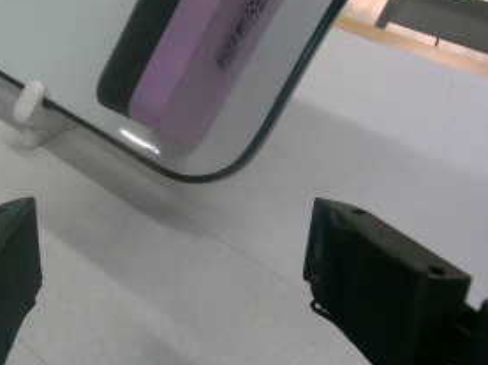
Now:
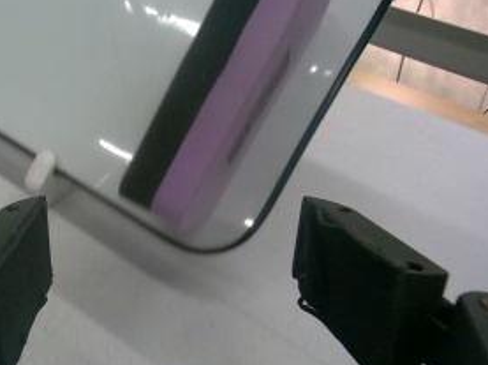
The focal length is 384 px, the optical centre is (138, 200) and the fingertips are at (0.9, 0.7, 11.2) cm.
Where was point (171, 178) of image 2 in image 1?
[150, 74]
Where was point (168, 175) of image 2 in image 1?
[146, 70]
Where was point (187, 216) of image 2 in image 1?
[169, 121]
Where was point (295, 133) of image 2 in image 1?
[289, 59]
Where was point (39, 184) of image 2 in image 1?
[27, 114]
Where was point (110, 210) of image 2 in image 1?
[103, 149]
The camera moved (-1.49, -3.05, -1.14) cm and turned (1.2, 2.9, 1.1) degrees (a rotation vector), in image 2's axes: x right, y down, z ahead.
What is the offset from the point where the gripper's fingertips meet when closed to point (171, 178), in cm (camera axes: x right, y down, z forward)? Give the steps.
In image 1: (150, 74)
Lens distortion: small
Corrected for the turn = (150, 74) rotated by (-1.2, -2.9, -1.1) degrees = (128, 83)
Shift in y = 83 - 178 = -95 px
Pixels from centre = 83 - 200 = -117 px
Depth = (focal length × move down - pixels from centre × move ahead) / shift = (384 × (-3.05) - (-117) × (-1.14)) / (-95) = (-1171.2 - 133.38) / (-95) = -1304.58 / (-95) = 13.7 cm
Right of the camera = (x - centre x) × depth / focal length = (171 - 138) × 13.7 / 384 = 1.2 cm
Down from the camera = (y - centre y) × depth / focal length = (178 - 200) × 13.7 / 384 = -0.8 cm
From the fingertips = (right, down, depth) - fingertips = (1.2, -0.8, 13.7) - (0.9, 0.7, 11.2) = (0.3, -1.5, 2.5) cm
Between the fingers? no
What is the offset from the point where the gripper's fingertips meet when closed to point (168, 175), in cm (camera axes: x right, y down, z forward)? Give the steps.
In image 1: (146, 70)
Lens distortion: small
Corrected for the turn = (146, 70) rotated by (-1.2, -2.9, -1.1) degrees = (124, 79)
Shift in y = 79 - 175 = -96 px
Pixels from centre = 79 - 200 = -121 px
Depth = (focal length × move down - pixels from centre × move ahead) / shift = (384 × (-3.05) - (-121) × (-1.14)) / (-96) = (-1171.2 - 137.94) / (-96) = -1309.14 / (-96) = 13.6 cm
Right of the camera = (x - centre x) × depth / focal length = (168 - 138) × 13.6 / 384 = 1.1 cm
Down from the camera = (y - centre y) × depth / focal length = (175 - 200) × 13.6 / 384 = -0.9 cm
From the fingertips = (right, down, depth) - fingertips = (1.1, -0.9, 13.6) - (0.9, 0.7, 11.2) = (0.2, -1.6, 2.4) cm
Between the fingers? no
